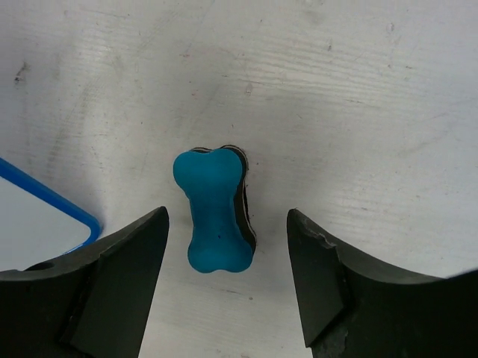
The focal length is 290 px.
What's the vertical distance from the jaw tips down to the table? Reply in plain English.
The tips are 3 centimetres up.
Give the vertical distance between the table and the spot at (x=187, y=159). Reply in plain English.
Its height is 2 centimetres.
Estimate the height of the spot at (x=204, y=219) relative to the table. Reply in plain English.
Its height is 2 centimetres.
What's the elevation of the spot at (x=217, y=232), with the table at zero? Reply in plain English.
It's 2 centimetres up.
